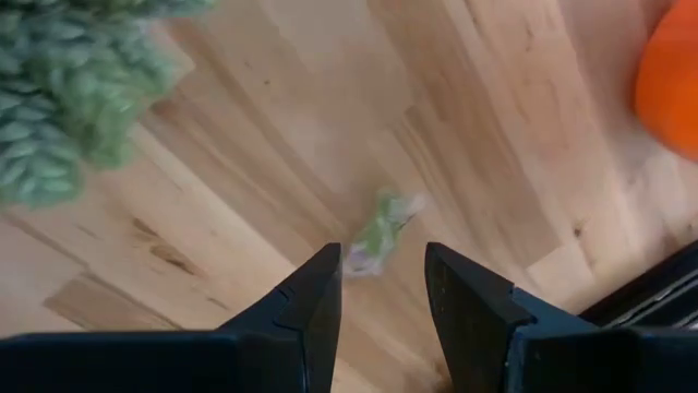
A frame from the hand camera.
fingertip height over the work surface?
11.4 cm
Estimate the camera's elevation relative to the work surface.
20.1 cm
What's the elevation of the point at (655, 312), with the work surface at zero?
1.9 cm
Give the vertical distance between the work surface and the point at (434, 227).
0.0 cm
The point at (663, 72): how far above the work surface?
2.9 cm
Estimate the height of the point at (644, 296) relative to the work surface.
1.6 cm
